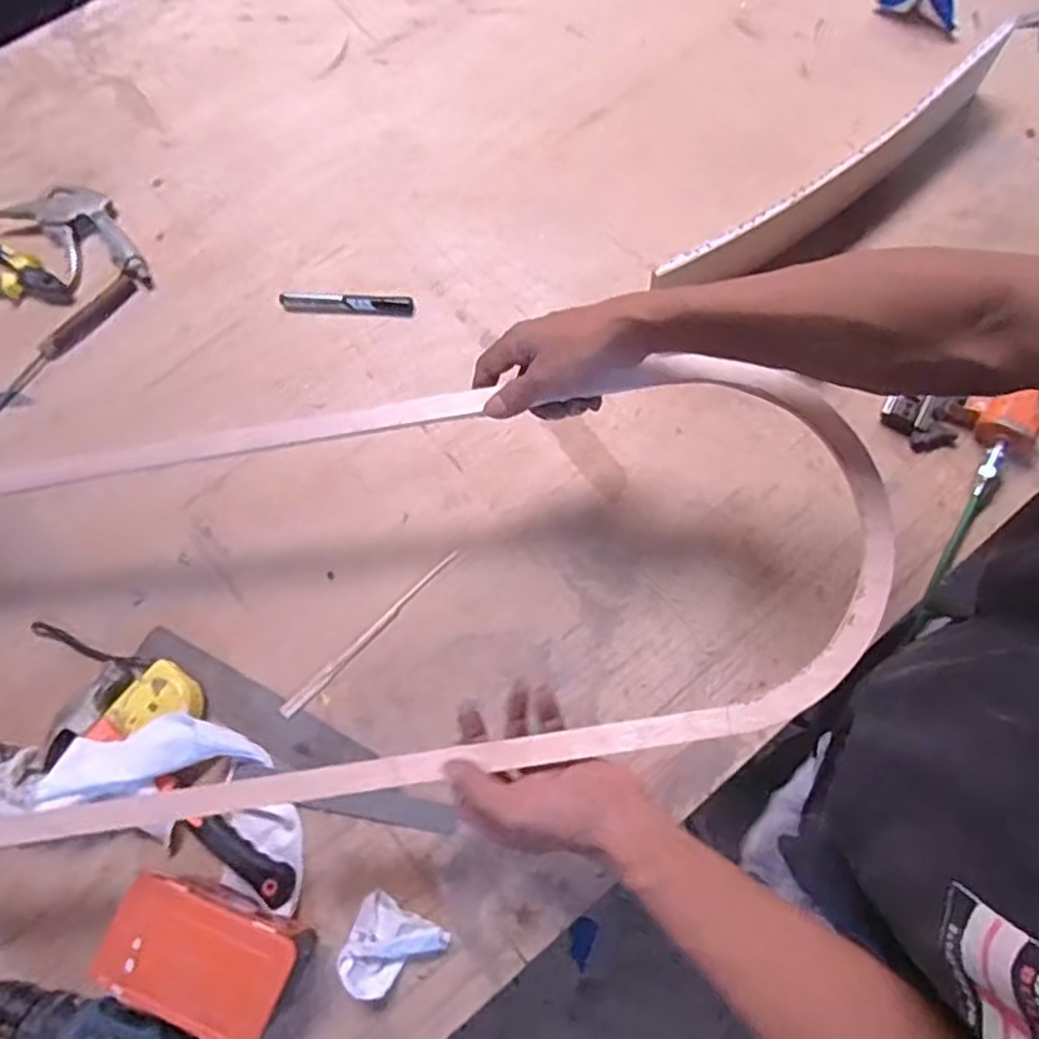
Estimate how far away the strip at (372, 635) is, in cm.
68.5
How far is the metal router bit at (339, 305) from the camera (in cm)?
79.1
